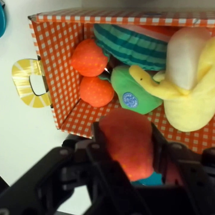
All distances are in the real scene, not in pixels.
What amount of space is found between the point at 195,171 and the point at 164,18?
0.451ft

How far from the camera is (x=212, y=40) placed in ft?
0.647

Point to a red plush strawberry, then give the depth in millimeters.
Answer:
[128,146], 154 millimeters

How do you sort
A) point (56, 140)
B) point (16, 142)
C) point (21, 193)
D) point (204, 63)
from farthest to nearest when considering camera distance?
point (16, 142) > point (56, 140) > point (204, 63) > point (21, 193)

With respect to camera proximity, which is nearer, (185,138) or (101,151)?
(101,151)

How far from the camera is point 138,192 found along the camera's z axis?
9.2 cm

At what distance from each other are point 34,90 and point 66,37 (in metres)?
0.084

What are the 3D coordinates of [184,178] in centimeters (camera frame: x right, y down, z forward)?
(3.2, 3.0, 9.8)

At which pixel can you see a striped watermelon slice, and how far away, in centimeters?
(131, 46), 25.6 centimeters

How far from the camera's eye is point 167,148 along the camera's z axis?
0.453 ft

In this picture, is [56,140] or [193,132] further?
[56,140]

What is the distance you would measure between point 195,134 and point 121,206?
25.6cm

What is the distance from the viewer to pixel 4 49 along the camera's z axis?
0.402 meters

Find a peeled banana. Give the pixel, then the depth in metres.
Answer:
(194, 101), 0.224 metres

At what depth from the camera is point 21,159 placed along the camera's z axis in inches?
4.15

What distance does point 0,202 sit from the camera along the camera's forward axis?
0.081 metres

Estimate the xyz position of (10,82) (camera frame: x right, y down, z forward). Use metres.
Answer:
(-0.211, -0.055, 0.456)

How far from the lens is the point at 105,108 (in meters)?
0.354

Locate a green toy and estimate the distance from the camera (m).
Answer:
[134,88], 0.290 m

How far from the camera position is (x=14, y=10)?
0.342 metres

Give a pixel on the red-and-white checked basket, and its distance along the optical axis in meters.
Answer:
[57, 74], 0.296 meters
